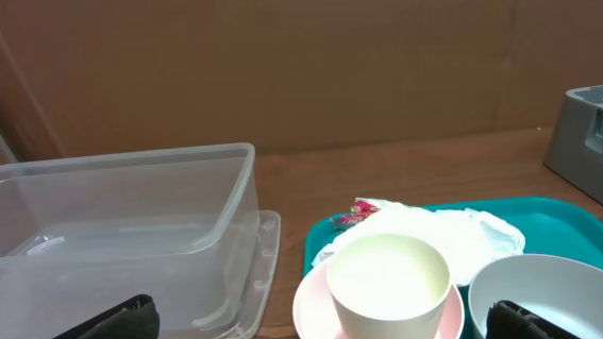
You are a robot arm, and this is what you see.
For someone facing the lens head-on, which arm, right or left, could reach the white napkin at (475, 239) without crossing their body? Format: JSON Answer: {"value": "left"}
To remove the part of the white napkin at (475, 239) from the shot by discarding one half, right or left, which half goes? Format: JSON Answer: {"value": "right"}
